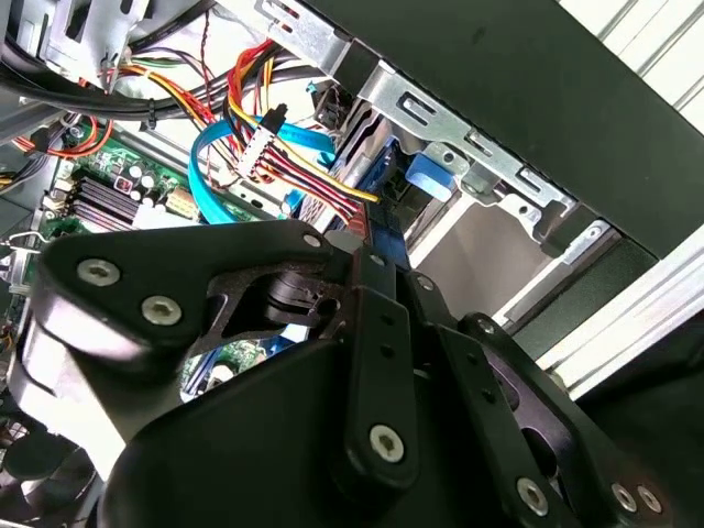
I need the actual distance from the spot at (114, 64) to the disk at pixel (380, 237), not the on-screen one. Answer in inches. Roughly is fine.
7
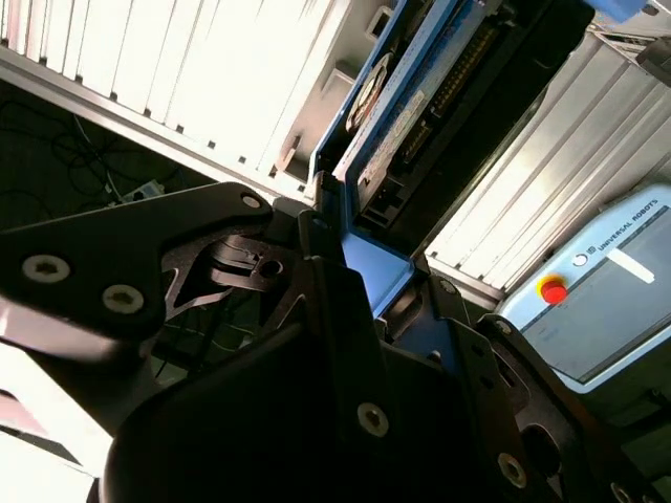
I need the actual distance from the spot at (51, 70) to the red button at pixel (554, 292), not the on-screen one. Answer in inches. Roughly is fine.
26
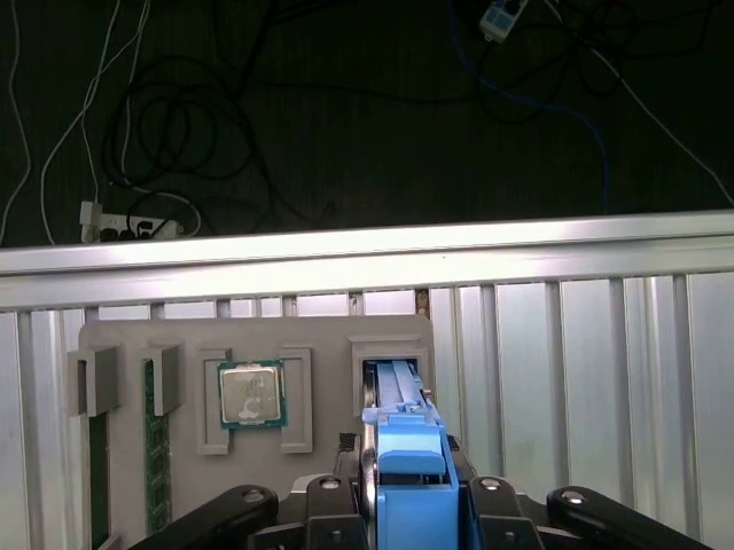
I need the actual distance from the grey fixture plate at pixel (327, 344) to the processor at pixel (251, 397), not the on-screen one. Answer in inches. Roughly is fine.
2
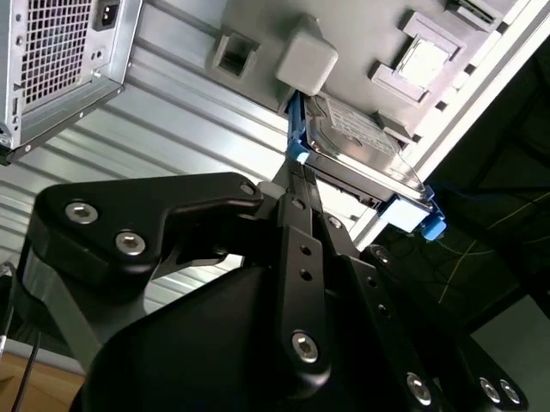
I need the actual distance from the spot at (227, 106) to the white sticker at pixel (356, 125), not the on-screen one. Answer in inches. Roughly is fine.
6
